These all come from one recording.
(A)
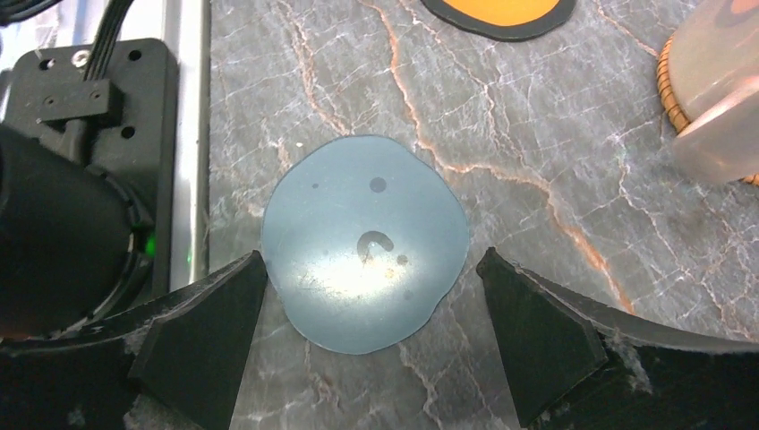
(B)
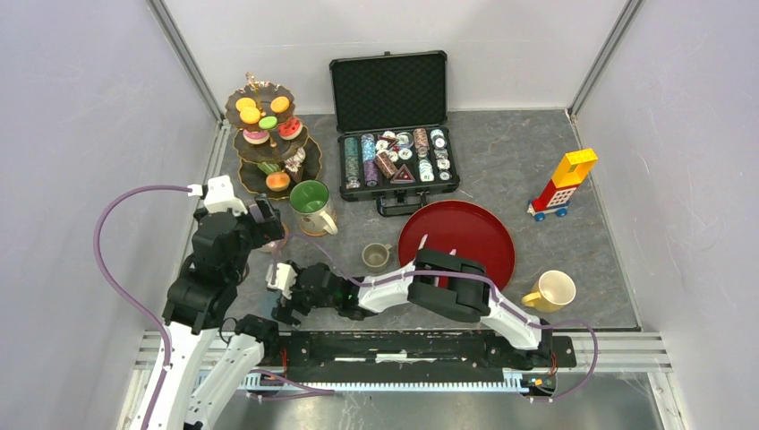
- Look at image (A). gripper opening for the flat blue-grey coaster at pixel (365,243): 3.2 in
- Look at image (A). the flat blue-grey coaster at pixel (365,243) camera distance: 6.1 in
